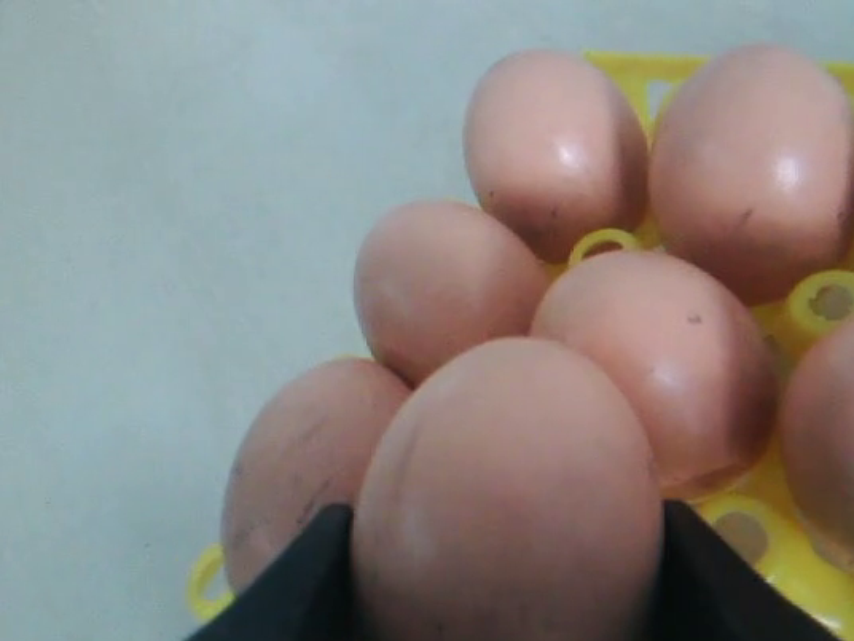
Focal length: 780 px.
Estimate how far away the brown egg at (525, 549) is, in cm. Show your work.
True size ~ 3.9 cm
Edge pixels: (354, 549), (660, 549)
Size in the image = 660 - 354 = 306 px
Distance = focal length * true size / size in the image = 780 * 3.9 / 306 = 9.9 cm
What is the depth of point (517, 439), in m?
0.096
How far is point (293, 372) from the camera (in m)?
0.260
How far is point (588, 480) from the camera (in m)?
0.096
